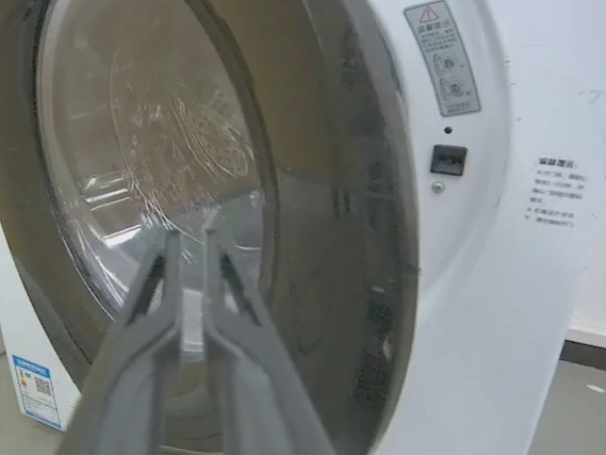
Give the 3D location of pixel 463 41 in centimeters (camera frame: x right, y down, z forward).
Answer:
(10.5, -12.4, 37.6)

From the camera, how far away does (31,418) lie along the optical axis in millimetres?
696

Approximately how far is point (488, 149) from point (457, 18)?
0.298 feet

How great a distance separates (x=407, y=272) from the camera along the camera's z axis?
0.681 ft

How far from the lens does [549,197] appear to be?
38.4 centimetres

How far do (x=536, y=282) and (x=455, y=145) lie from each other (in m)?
0.11

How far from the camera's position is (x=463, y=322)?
0.44 m

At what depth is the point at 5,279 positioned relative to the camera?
1.943ft

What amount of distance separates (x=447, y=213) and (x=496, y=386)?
0.14 meters

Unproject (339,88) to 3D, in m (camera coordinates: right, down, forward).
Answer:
(0.012, -0.048, 0.189)

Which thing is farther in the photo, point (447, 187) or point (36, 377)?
point (36, 377)

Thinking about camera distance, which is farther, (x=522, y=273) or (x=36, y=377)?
(x=36, y=377)

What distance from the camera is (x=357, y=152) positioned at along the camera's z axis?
19.5cm

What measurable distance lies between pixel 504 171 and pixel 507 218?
0.03 metres

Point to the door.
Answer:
(313, 104)

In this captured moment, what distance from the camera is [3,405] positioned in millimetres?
749

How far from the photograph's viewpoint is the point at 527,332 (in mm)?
427
